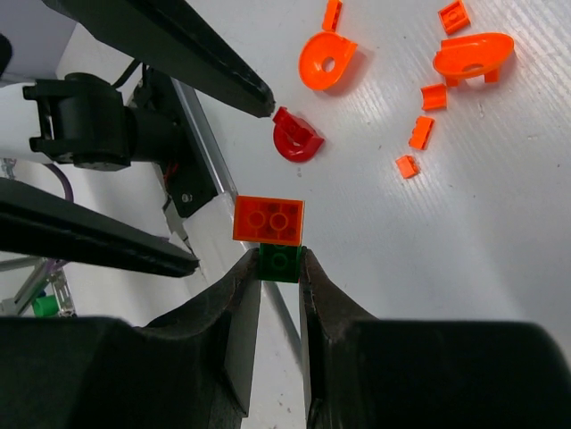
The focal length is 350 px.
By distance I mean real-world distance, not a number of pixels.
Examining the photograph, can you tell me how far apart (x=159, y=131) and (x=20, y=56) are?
0.387 meters

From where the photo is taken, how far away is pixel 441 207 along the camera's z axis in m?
0.263

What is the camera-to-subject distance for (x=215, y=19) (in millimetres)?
391

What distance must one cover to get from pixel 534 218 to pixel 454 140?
74 mm

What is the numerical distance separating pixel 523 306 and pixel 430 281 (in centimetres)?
6.2

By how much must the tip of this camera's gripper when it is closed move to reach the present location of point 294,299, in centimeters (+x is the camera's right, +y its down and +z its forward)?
(0.6, 0.4, -6.0)

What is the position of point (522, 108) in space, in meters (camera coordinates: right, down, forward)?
(0.151, -0.068, 0.227)

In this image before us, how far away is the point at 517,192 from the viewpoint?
0.233 meters

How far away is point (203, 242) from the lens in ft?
1.403

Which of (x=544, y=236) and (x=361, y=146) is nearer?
(x=544, y=236)

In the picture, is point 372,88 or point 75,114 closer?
point 372,88

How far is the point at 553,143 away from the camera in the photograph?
21.9 cm

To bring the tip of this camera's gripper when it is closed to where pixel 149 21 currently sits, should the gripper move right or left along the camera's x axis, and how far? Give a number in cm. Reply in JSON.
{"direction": "left", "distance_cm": 2.6}

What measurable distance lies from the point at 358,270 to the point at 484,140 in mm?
143

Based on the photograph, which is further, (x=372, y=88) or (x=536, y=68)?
(x=372, y=88)

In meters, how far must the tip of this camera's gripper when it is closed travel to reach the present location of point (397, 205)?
0.163

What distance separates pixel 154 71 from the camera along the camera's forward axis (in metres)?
0.442

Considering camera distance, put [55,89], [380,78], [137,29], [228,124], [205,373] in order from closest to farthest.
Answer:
[205,373] → [137,29] → [380,78] → [55,89] → [228,124]

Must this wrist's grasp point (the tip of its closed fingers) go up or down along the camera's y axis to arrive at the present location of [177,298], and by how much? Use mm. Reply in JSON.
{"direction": "down", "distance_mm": 103}

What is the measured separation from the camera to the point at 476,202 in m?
0.248

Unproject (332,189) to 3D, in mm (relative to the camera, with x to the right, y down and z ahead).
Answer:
(36, -22, 319)

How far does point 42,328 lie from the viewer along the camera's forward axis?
0.109 feet

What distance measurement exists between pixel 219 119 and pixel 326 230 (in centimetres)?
18.5

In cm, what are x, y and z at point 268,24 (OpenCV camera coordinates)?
(-2.4, -18.7, 34.7)

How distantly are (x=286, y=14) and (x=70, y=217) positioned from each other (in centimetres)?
32.4

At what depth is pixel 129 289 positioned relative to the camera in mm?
565

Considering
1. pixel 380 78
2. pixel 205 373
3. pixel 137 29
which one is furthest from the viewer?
pixel 380 78
